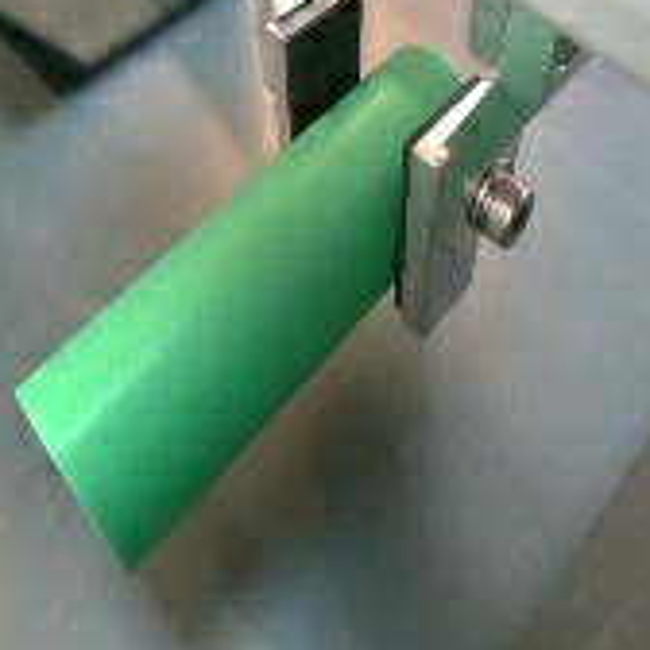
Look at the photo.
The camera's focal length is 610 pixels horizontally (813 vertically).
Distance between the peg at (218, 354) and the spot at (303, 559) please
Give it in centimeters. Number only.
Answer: 4.9
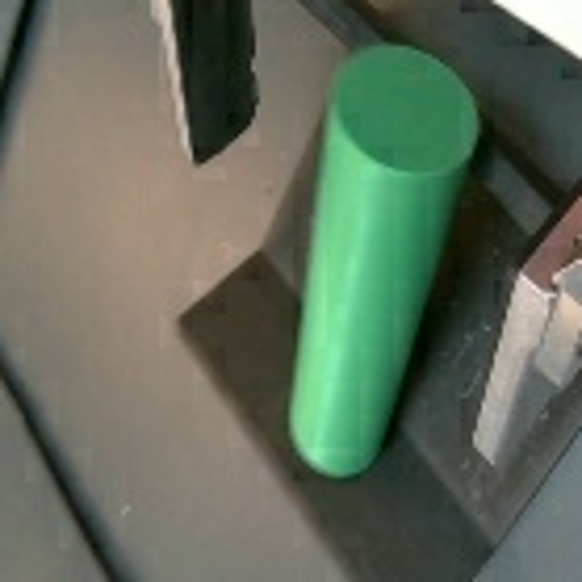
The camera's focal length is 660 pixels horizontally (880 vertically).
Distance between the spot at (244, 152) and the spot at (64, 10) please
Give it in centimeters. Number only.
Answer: 12.3
